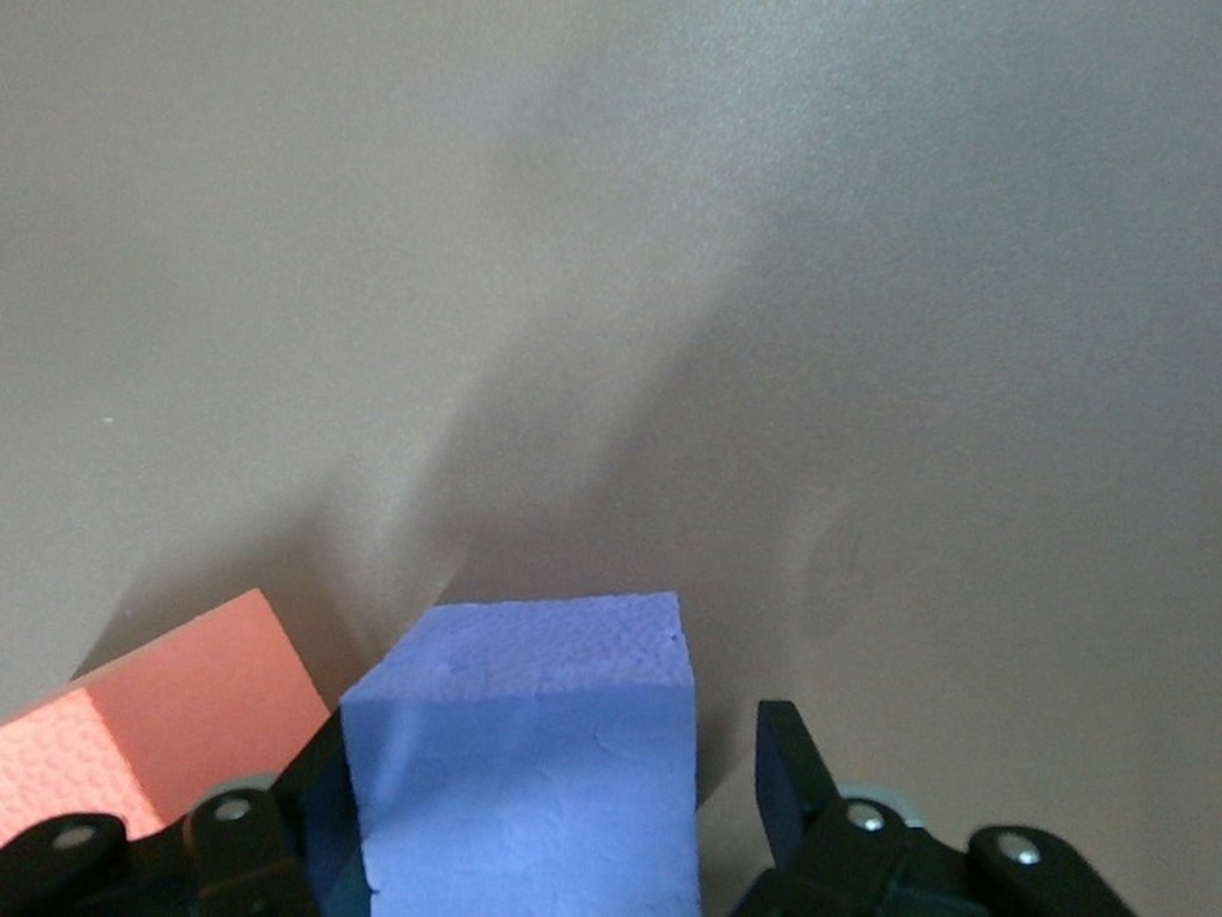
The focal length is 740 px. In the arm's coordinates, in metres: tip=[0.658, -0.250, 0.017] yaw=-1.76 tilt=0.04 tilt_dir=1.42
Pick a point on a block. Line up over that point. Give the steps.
Block: at (520, 740)
Where the gripper would land: (570, 746)
Offset right in the image ≈ -0.005 m
Offset up in the image ≈ 0.019 m
Image right, in the arm's axes = (cos(yaw), sin(yaw)) = (cos(-1.76), sin(-1.76)) = (-0.188, -0.982)
Image up, in the arm's axes = (-sin(yaw), cos(yaw)) = (0.982, -0.188)
Move = offset right × image right + offset up × image up = -0.005 × (-0.188, -0.982) + 0.019 × (0.982, -0.188) = (0.020, 0.001) m
Target = tip + move = (0.658, -0.250) + (0.020, 0.001) = (0.678, -0.249) m
Length of the move = √(0.020² + 0.001²) = 0.02002 m
Lined up to begin with (within 0.02 m)? 0.02002 ≥ 0.02, so no
